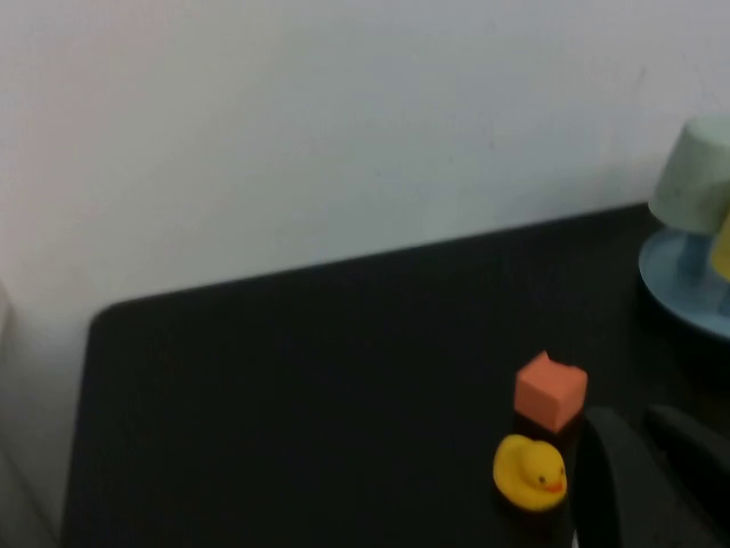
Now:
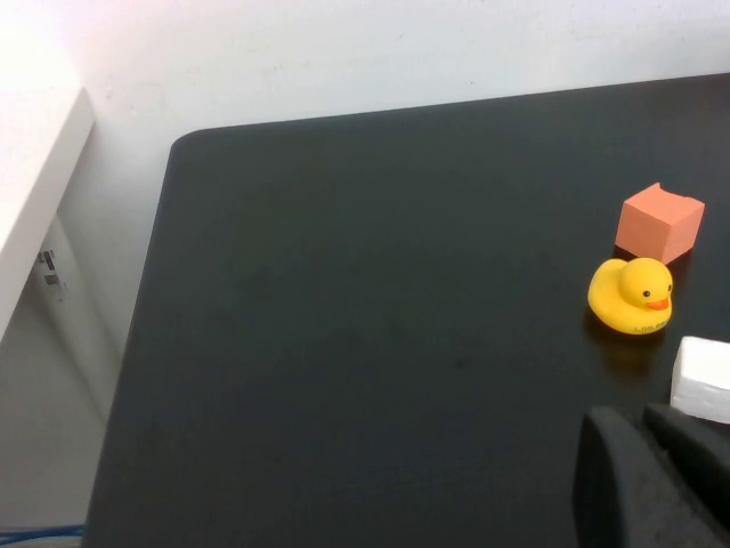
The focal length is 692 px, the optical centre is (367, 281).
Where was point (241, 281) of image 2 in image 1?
[169, 485]
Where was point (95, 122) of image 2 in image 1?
[11, 306]
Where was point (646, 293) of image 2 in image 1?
[541, 479]
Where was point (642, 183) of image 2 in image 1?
[533, 339]
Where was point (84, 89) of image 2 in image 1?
out of view
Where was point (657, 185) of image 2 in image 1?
[545, 354]
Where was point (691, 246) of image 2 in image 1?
[580, 408]
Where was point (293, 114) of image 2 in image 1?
[209, 279]
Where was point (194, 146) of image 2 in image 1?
[112, 324]
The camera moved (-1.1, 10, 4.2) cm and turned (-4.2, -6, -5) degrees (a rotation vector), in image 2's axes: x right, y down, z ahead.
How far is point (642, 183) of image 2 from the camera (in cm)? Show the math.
Match in image 1: (533, 339)
Lens distortion: small
Without the rotation = (533, 339) rotated by (4.2, 6, 5) degrees = (607, 307)
Shift in y = 307 - 183 = 124 px
Pixels from centre = 307 - 281 = 26 px
Depth = (focal length * move down - pixels from centre * move ahead) / shift = (692 * 10 - 26 * 4.2) / 124 = (6920 - 109.2) / 124 = 6810.8 / 124 = 54.9 cm
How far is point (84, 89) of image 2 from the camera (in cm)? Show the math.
Match in image 1: out of view, so can't triangulate
Depth by eye ~ 66.3 cm
